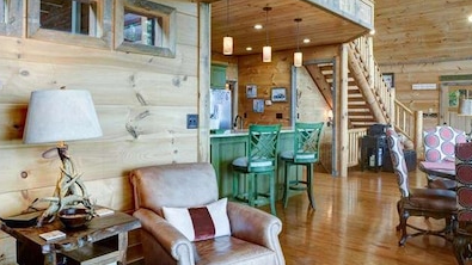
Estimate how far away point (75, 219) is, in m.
1.942
